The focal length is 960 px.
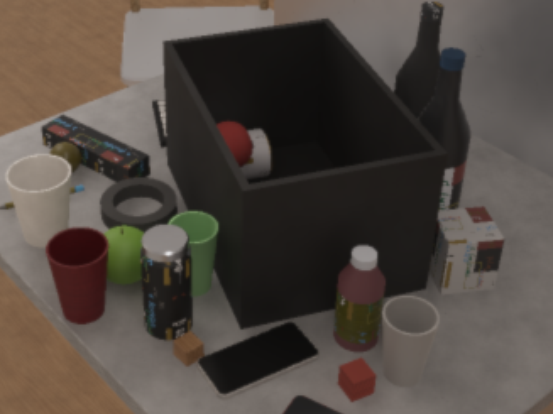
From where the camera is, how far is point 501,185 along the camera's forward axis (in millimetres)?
1496

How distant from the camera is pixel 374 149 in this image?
135.0 cm

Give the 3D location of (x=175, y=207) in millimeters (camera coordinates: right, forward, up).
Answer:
(-147, 1387, 0)

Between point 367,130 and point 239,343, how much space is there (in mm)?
365

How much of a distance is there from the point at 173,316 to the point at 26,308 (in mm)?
1354

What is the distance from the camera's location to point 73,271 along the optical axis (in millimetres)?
1155

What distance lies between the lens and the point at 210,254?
1.23 m

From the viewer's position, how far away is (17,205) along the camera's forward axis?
1.29 m

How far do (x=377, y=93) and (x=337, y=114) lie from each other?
0.537 feet

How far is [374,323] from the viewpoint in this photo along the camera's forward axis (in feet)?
3.89

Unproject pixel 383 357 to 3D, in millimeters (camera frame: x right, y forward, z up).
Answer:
(127, 1172, -179)

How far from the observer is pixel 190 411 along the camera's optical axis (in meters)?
1.12

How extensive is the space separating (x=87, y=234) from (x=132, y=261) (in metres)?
0.07

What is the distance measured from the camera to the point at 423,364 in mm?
1149

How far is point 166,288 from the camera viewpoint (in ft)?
3.77

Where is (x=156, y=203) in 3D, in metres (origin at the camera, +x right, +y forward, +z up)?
(-0.180, 1.428, 0.005)
